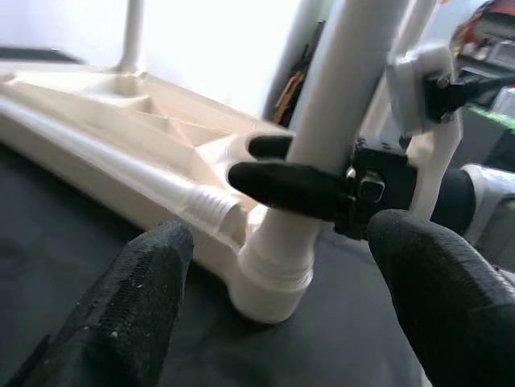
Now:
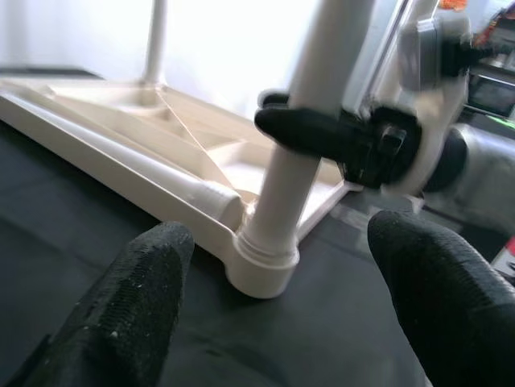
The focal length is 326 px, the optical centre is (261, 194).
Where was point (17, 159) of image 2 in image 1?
out of view
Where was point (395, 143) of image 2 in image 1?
moved
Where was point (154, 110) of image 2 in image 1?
[134, 99]
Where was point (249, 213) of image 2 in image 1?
[250, 222]
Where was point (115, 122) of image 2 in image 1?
[89, 114]
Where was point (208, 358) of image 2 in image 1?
out of view
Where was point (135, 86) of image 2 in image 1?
[110, 72]
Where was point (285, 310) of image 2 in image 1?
[296, 335]
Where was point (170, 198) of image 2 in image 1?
[157, 207]
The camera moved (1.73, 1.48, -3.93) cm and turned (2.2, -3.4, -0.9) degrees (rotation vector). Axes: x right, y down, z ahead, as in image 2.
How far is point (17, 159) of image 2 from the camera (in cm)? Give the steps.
In image 1: out of view, so can't triangulate
Depth ≈ 34.8 cm
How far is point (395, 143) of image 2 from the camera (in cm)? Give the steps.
In image 1: it moved, so can't triangulate
Depth ≈ 20.5 cm
